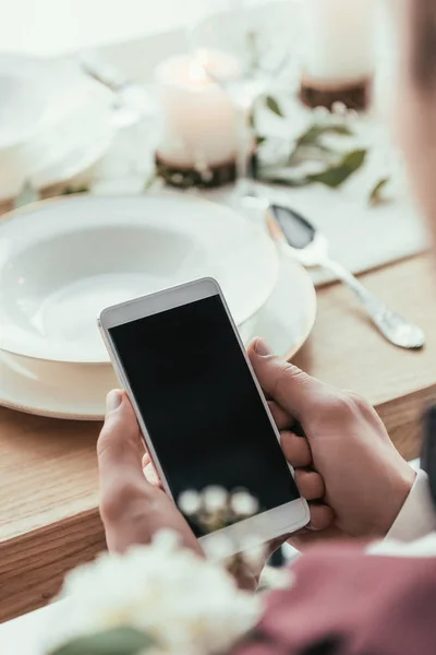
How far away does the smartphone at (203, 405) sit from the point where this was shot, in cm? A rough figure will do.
Looking through the camera, the smartphone at (203, 405) is about 83 cm away.
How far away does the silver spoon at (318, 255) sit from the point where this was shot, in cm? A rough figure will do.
Looking through the camera, the silver spoon at (318, 255) is about 102 cm away.
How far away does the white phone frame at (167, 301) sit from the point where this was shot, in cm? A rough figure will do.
Looking through the camera, the white phone frame at (167, 301) is about 85 cm away.
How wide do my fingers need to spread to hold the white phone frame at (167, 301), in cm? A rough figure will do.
Edge to edge, the white phone frame at (167, 301) spans 7 cm.
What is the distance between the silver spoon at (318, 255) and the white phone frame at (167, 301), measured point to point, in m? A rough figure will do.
Going straight from the silver spoon at (318, 255) to the white phone frame at (167, 301) covers 0.20 m.
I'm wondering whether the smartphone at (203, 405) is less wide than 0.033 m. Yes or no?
No
